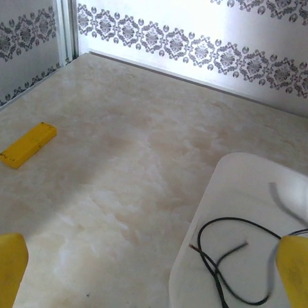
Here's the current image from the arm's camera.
Input: For alignment with the white tray at <251, 186>, would you move the gripper left or right?
Output: right
Input: How much more must the gripper move forward for its fingers to be level with the white tray at <251, 186> (centimeters)? A rough figure will do.
Output: 24
